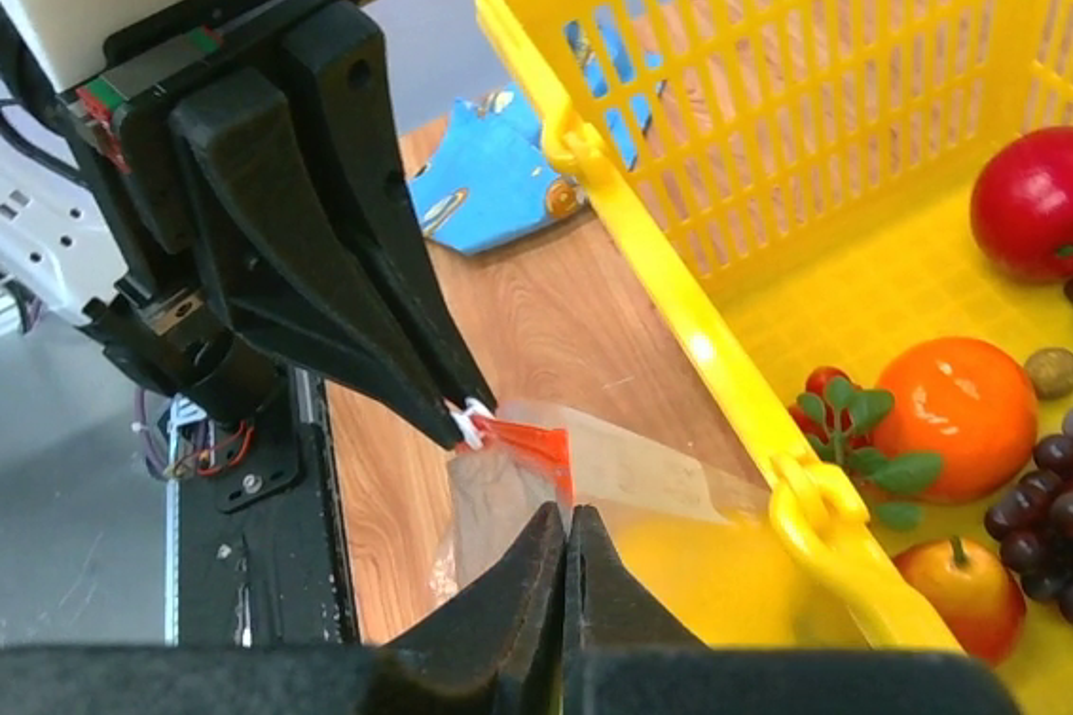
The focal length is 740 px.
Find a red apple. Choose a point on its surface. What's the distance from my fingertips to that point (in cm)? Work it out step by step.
Where the fingertips would meet: at (569, 523), depth ~ 14.9 cm
Red apple: at (1053, 201), depth ~ 38.6 cm
Forward = object depth - fingertip depth = 38.6 - 14.9 = 23.7 cm
Right of the fingertips ~ 24.5 cm
Down from the fingertips ~ -13.8 cm
Straight-line distance = sqrt(forward**2 + right**2 + down**2) = sqrt(23.7**2 + 24.5**2 + (-13.8)**2) = 36.8 cm
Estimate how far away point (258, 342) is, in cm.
23.1
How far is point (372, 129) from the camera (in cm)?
18.2
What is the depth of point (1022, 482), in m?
0.350
